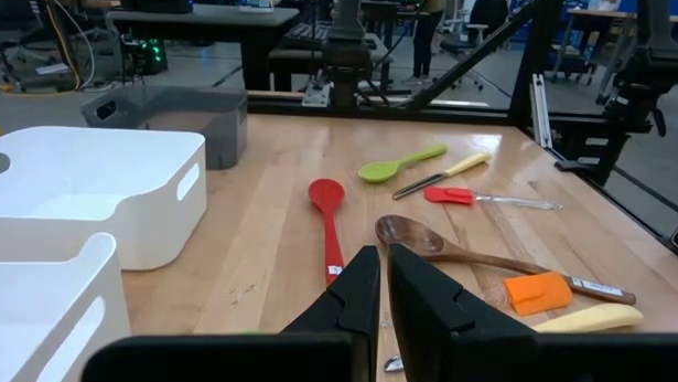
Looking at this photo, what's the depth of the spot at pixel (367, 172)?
approximately 481 mm

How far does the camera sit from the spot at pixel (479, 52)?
approximately 656 mm

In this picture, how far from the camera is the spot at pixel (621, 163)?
approximately 2517 mm

